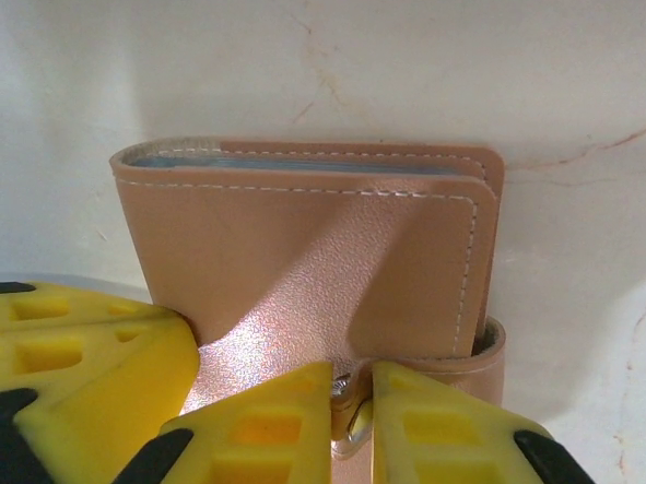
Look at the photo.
> Is the small salmon-pink leather-like card holder at (300, 252) on the gripper's right or left side?
Should be left.
